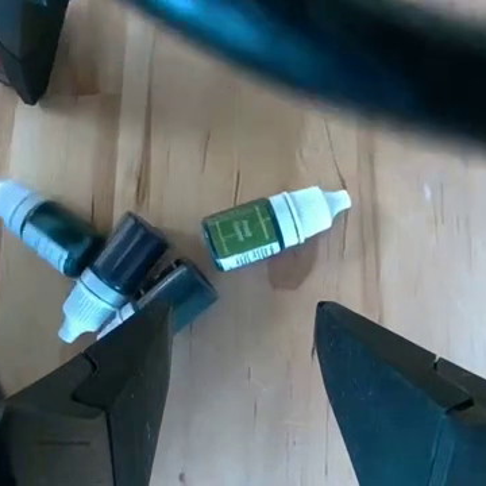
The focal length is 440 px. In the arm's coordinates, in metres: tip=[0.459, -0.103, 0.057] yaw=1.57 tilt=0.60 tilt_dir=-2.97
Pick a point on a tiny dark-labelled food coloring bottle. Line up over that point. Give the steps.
Tiny dark-labelled food coloring bottle: at (250, 231)
Going straight down, the gripper lands at: (256, 331)
Offset right in the picture ≈ -0.001 m
Offset up in the picture ≈ 0.030 m
Picture right, in the arm's axes = (cos(yaw), sin(yaw)) = (cos(1.57), sin(1.57)) = (0.001, 1.000)
Picture up, in the arm's axes = (-sin(yaw), cos(yaw)) = (-1.000, 0.001)
Move = offset right × picture right + offset up × picture up = -0.001 × (0.001, 1.000) + 0.030 × (-1.000, 0.001) = (-0.030, -0.001) m
New position = tip + move = (0.459, -0.103) + (-0.030, -0.001) = (0.429, -0.104) m
Distance to move = √((-0.030)² + (-0.001)²) = 0.030 m
Lined up to begin with (within 0.02 m)? 0.030 ≥ 0.02, so no
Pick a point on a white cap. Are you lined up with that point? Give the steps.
White cap: at (15, 200)
Going straight down, the gripper lands at: (256, 331)
Offset right in the picture ≈ -0.086 m
Offset up in the picture ≈ 0.047 m
Picture right, in the arm's axes = (cos(yaw), sin(yaw)) = (cos(1.57), sin(1.57)) = (0.001, 1.000)
Picture up, in the arm's axes = (-sin(yaw), cos(yaw)) = (-1.000, 0.001)
Move = offset right × picture right + offset up × picture up = -0.086 × (0.001, 1.000) + 0.047 × (-1.000, 0.001) = (-0.047, -0.086) m
New position = tip + move = (0.459, -0.103) + (-0.047, -0.086) = (0.412, -0.189) m
Distance to move = √((-0.047)² + (-0.086)²) = 0.098 m
Lined up (within 0.02 m)? 0.098 ≥ 0.02, so no
